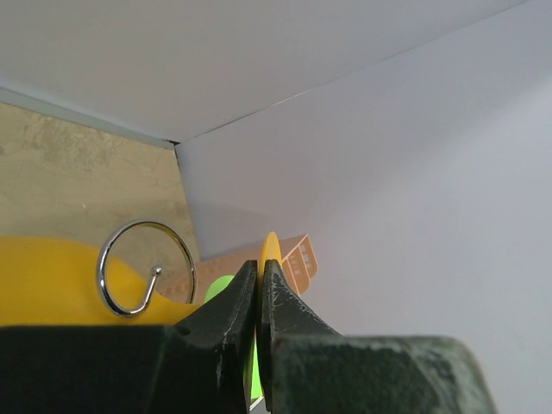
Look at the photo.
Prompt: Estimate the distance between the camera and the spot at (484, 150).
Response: 25.9 in

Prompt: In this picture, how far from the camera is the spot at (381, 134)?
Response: 28.2 in

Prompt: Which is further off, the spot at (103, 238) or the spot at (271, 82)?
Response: the spot at (271, 82)

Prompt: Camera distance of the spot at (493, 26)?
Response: 25.5 in

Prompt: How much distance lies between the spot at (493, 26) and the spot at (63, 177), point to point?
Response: 32.3 in

